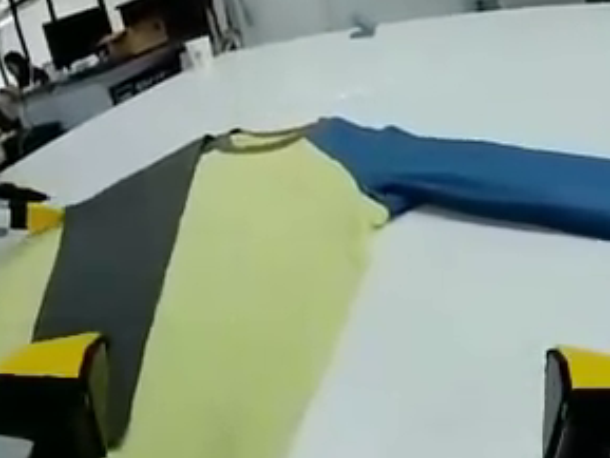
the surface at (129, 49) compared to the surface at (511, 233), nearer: surface at (511, 233)
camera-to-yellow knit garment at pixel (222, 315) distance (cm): 26.1
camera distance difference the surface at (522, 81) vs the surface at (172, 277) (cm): 16.2
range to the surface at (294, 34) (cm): 266.3
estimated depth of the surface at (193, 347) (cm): 24.2
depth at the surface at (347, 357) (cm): 21.2
